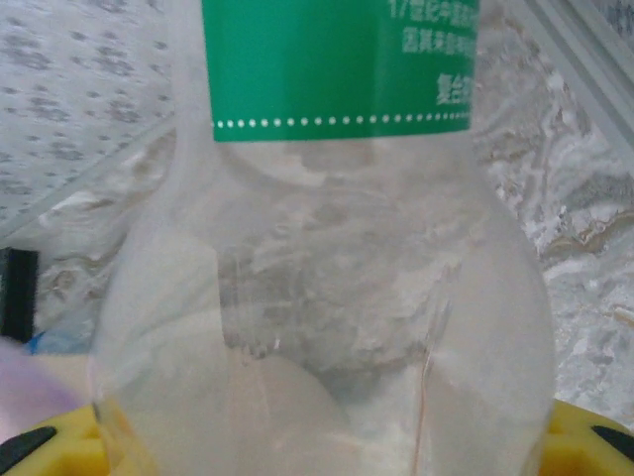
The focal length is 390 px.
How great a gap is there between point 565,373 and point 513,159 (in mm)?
196

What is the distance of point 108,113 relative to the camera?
1.751 ft

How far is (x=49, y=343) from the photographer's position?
55.1 cm

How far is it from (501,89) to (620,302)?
0.224 metres

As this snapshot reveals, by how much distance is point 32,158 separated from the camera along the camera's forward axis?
0.559m

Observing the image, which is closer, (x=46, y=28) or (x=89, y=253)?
(x=46, y=28)

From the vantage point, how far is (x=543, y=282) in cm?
34.1

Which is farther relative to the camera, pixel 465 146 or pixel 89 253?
pixel 89 253

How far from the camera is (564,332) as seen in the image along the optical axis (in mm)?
328

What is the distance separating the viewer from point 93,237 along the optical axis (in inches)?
22.08

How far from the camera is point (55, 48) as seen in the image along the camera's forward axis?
1.404 ft

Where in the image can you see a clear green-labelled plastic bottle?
(336, 248)

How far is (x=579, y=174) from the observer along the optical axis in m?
0.346

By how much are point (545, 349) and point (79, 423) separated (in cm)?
35.4

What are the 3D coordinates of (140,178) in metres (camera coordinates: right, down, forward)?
(-0.254, -0.086, 0.550)

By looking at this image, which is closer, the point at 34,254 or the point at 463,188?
the point at 463,188

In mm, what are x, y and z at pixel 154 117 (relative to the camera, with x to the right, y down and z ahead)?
(-242, -178, 566)
